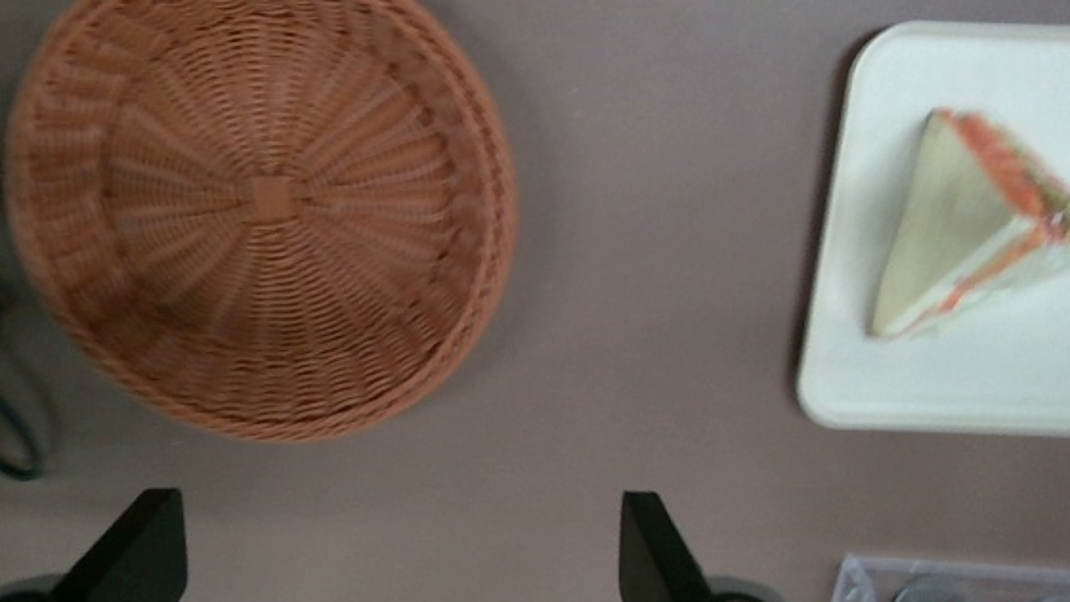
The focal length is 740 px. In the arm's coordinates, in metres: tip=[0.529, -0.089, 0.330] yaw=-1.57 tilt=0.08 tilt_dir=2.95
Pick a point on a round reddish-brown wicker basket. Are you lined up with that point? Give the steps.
Round reddish-brown wicker basket: pixel (264, 203)
Spot straight below the gripper: (449, 224)
Error right in the image ≈ -0.117 m
Error up in the image ≈ 0.014 m
Image right, in the arm's axes = (cos(yaw), sin(yaw)) = (cos(-1.57), sin(-1.57)) = (0.001, -1.000)
Image up, in the arm's axes = (-sin(yaw), cos(yaw)) = (1.000, 0.001)
Move = error right × image right + error up × image up = -0.117 × (0.001, -1.000) + 0.014 × (1.000, 0.001) = (0.014, 0.117) m
Target = tip + move = (0.529, -0.089) + (0.014, 0.117) = (0.543, 0.028) m
Distance to move = √(0.014² + 0.117²) = 0.118 m
Lined up (within 0.02 m)? 0.118 ≥ 0.02, so no
